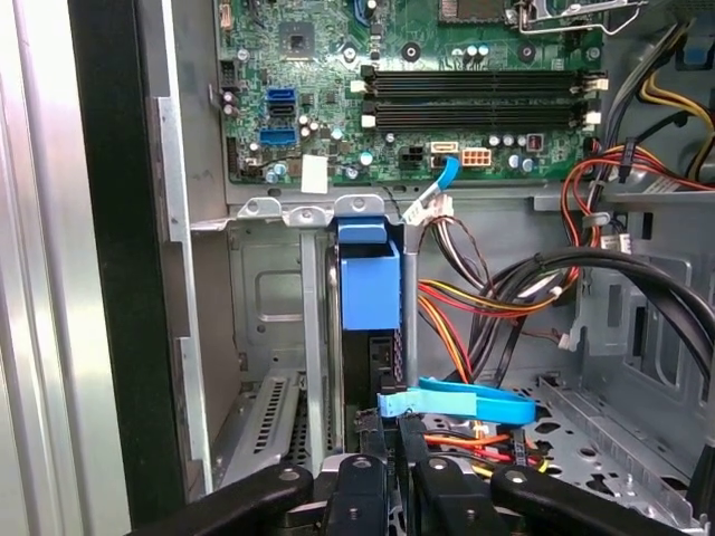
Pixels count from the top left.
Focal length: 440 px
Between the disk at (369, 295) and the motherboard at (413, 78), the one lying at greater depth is the motherboard.
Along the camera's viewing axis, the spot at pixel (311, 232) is 0.158 metres out.
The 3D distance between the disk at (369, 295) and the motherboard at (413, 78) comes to 0.181 metres.
